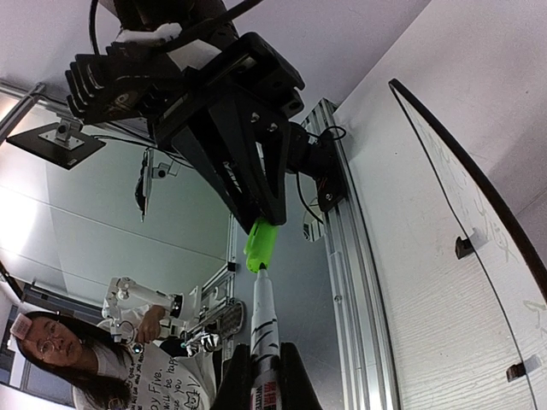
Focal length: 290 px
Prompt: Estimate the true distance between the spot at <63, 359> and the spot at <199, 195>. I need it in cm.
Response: 99.6

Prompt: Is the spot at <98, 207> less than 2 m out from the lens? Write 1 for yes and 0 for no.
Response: 1

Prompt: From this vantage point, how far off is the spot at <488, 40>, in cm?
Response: 31.5

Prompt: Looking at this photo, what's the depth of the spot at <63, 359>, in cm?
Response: 70.7

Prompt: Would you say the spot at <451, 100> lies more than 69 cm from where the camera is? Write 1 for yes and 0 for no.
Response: 0

